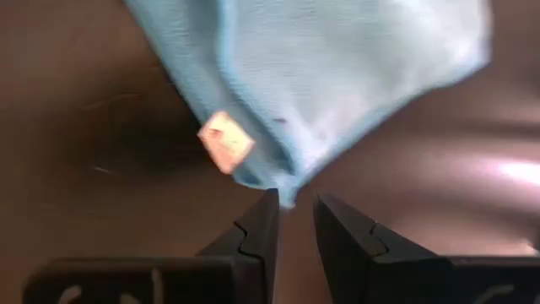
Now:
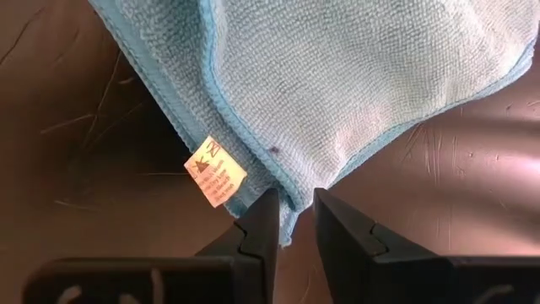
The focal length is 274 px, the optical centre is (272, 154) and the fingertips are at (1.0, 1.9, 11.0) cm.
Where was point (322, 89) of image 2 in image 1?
[315, 73]
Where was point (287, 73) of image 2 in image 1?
[286, 60]
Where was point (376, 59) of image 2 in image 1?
[356, 50]
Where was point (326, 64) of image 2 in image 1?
[316, 54]
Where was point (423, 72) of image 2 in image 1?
[393, 60]
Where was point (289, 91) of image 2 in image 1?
[289, 74]
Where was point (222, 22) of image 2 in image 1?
[231, 21]
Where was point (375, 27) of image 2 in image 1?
[354, 23]
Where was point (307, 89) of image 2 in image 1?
[303, 73]
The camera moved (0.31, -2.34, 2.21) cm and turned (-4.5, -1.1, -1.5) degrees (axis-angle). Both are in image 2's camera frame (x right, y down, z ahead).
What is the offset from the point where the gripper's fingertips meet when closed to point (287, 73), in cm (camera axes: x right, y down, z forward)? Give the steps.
Same point in image 1: (286, 60)
Lens distortion: small
With the camera's turn undone = (286, 60) rotated by (4.5, 1.1, 1.5) degrees = (295, 36)
Shift in y = 36 − 73 = -37 px
Pixels from centre = 36 − 154 = -118 px
Depth = (focal length × move down − pixels from centre × move ahead) / shift = (274 × (-2.34) − (-118) × 2.21) / (-37) = (-641.16 − (-260.78)) / (-37) = -380.38 / (-37) = 10.3 cm
Right of the camera = (x − centre x) × depth / focal length = (287 − 272) × 10.3 / 274 = 0.6 cm
Down from the camera = (y − centre y) × depth / focal length = (73 − 154) × 10.3 / 274 = -3.0 cm
Offset = (right, down, depth) − fingertips = (0.6, -3.0, 10.3) − (1.0, 1.9, 11.0) = (-0.4, -4.9, -0.7) cm
Between the fingers? no
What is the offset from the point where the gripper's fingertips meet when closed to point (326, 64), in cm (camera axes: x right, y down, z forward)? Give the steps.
Same point in image 1: (316, 54)
Lens distortion: small
With the camera's turn undone = (316, 54) rotated by (4.5, 1.1, 1.5) degrees = (326, 30)
Shift in y = 30 − 64 = -34 px
Pixels from centre = 30 − 154 = -124 px
Depth = (focal length × move down − pixels from centre × move ahead) / shift = (274 × (-2.34) − (-124) × 2.21) / (-34) = (-641.16 − (-274.04)) / (-34) = -367.12 / (-34) = 10.8 cm
Right of the camera = (x − centre x) × depth / focal length = (326 − 272) × 10.8 / 274 = 2.1 cm
Down from the camera = (y − centre y) × depth / focal length = (64 − 154) × 10.8 / 274 = -3.5 cm
Offset = (right, down, depth) − fingertips = (2.1, -3.5, 10.8) − (1.0, 1.9, 11.0) = (1.1, -5.4, -0.2) cm
Between the fingers? no
